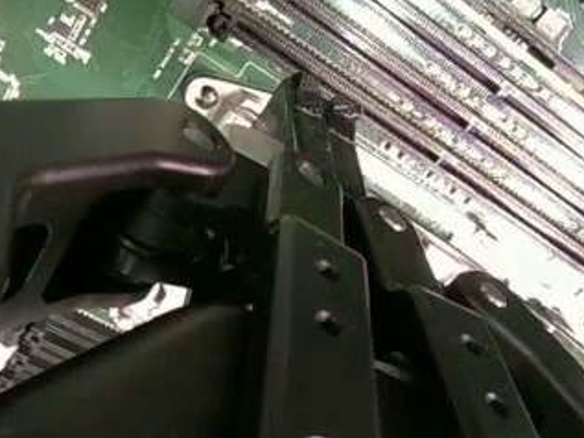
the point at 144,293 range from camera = 12 cm
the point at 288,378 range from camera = 8 cm
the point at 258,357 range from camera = 8 cm
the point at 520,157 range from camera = 18 cm
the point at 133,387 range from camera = 7 cm
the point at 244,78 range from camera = 17 cm
